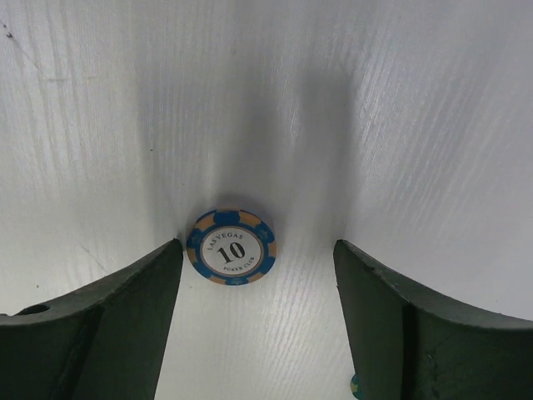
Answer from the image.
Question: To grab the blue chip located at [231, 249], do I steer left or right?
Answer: left

